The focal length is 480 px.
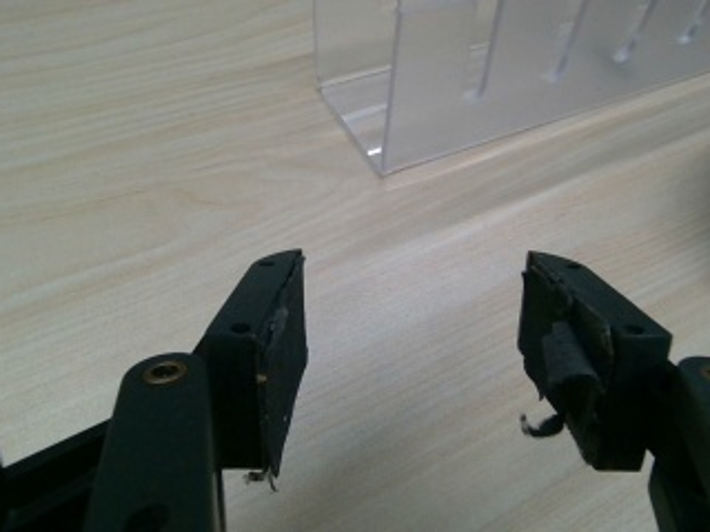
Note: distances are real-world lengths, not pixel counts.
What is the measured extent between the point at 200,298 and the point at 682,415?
0.14 metres

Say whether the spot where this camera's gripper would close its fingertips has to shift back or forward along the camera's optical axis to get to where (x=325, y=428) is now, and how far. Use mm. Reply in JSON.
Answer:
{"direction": "forward", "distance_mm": 25}

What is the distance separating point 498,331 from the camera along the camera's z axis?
6.19 inches

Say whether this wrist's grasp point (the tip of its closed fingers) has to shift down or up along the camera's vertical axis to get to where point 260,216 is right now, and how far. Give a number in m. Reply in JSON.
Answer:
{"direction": "up", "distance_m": 0.025}

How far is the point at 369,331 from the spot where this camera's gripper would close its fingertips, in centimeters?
4.7

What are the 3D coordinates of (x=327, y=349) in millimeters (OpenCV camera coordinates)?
(-9, 26, 152)

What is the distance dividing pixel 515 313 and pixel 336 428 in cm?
7.1

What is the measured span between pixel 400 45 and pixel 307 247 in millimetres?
74

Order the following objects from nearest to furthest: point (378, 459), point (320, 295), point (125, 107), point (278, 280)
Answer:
point (278, 280) → point (378, 459) → point (320, 295) → point (125, 107)

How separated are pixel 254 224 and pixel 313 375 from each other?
0.209 ft

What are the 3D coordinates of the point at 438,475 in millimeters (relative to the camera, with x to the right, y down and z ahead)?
(23, 58, 131)

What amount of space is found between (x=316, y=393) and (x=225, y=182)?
0.09m

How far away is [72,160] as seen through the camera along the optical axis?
194 millimetres

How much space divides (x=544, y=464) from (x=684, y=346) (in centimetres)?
6.8

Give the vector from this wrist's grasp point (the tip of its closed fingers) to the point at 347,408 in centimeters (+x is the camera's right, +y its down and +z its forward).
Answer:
(-1.7, 3.5, 2.9)

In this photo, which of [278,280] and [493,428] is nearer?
[278,280]

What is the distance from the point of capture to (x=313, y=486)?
0.421ft

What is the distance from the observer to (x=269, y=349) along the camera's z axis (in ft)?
0.25

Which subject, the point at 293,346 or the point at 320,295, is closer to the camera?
the point at 293,346

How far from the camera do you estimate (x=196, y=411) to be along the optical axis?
0.204ft

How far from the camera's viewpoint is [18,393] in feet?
0.46

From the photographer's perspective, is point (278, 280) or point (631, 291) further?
point (631, 291)

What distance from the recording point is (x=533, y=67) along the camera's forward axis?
18.0 cm

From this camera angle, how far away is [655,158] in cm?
21.0

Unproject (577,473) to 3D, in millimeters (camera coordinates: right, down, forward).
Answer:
(63, 59, 132)

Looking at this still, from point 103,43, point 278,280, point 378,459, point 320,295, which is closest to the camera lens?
point 278,280

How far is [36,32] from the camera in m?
0.24
